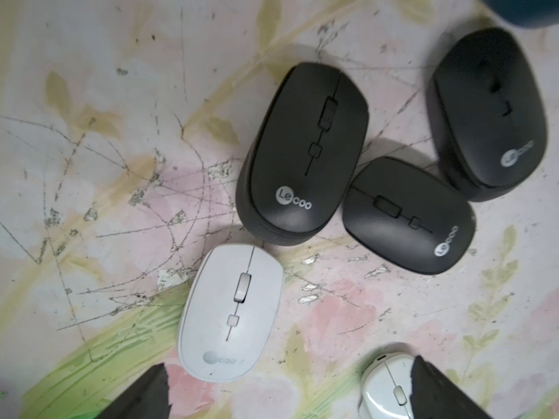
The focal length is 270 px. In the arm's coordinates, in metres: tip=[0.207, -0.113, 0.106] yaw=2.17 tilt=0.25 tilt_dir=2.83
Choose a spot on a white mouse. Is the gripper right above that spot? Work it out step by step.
White mouse: pixel (232, 313)
Going straight down, the gripper lands at: (267, 274)
Offset right in the image ≈ -0.023 m
Offset up in the image ≈ -0.018 m
Image right, in the arm's axes = (cos(yaw), sin(yaw)) = (cos(2.17), sin(2.17)) = (-0.564, 0.826)
Image up, in the arm's axes = (-sin(yaw), cos(yaw)) = (-0.826, -0.564)
Move = offset right × image right + offset up × image up = -0.023 × (-0.564, 0.826) + (-0.018) × (-0.826, -0.564) = (0.028, -0.009) m
New position = tip + move = (0.207, -0.113) + (0.028, -0.009) = (0.235, -0.122) m
Length of the move = √(0.028² + (-0.009)²) = 0.029 m
Lined up (within 0.02 m)? 0.029 ≥ 0.02, so no
